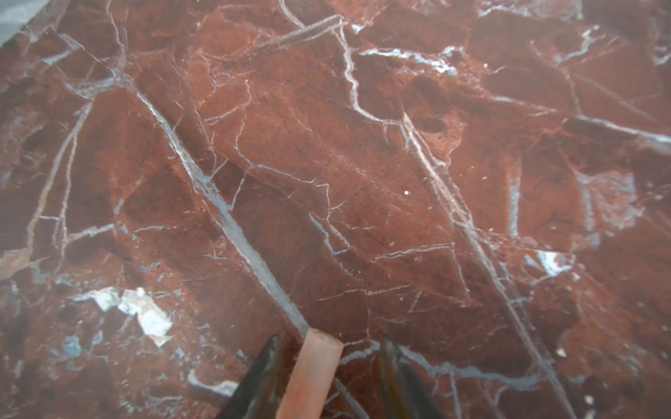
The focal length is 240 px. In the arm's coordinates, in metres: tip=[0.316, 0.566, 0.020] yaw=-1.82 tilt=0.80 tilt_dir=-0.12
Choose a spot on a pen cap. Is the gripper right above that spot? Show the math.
Pen cap: at (312, 374)
Going straight down, the gripper lands at: (324, 346)
Error right in the image ≈ -0.004 m
Error up in the image ≈ -0.009 m
Image right, in the arm's axes = (cos(yaw), sin(yaw)) = (cos(-1.82), sin(-1.82)) = (-0.247, -0.969)
Image up, in the arm's axes = (-sin(yaw), cos(yaw)) = (0.969, -0.247)
Move = error right × image right + error up × image up = -0.004 × (-0.247, -0.969) + (-0.009) × (0.969, -0.247) = (-0.008, 0.006) m
Target = tip + move = (0.316, 0.566) + (-0.008, 0.006) = (0.308, 0.572) m
Length of the move = √((-0.008)² + 0.006²) = 0.010 m
Lined up (within 0.02 m)? 0.010 < 0.02, so yes
